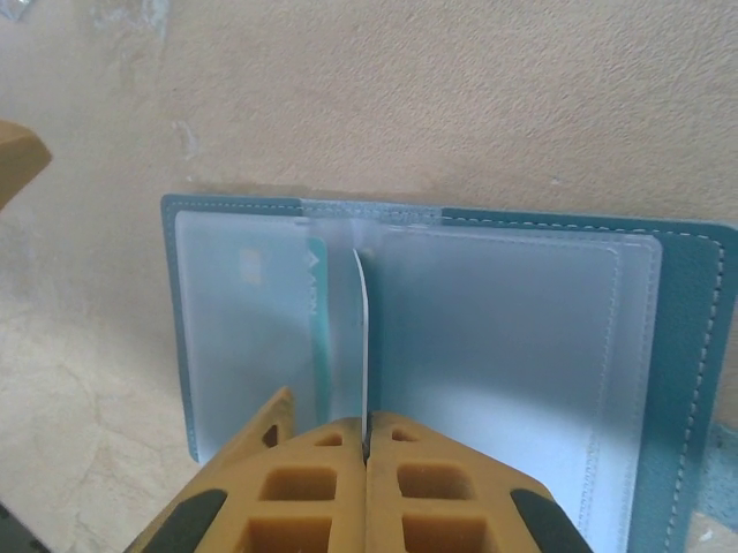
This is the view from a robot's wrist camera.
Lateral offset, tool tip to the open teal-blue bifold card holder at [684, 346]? right: 6.2 centimeters
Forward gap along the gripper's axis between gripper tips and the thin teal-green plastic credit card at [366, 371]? 3.0 centimeters
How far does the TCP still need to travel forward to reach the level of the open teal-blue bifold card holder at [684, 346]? 0.5 centimeters
